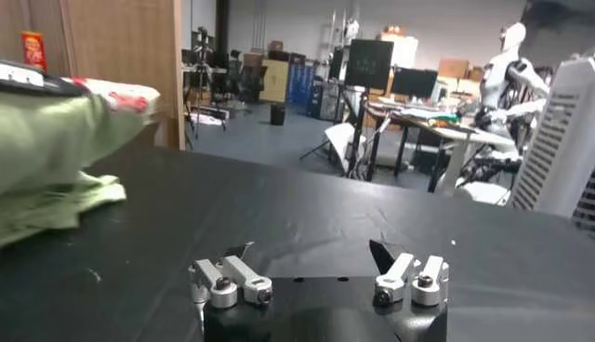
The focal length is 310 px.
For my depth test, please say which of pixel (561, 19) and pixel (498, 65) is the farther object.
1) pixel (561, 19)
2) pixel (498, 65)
1) pixel (561, 19)
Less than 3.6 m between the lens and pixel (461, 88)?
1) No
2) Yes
1) No
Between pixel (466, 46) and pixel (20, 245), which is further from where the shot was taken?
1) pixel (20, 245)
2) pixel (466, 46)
2) pixel (466, 46)
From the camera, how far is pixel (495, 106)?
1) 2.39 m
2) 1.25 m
1) 2.39 m
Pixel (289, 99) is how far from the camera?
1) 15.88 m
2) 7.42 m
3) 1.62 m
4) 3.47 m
2) 7.42 m
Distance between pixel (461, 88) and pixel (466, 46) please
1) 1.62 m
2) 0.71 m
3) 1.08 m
3) 1.08 m
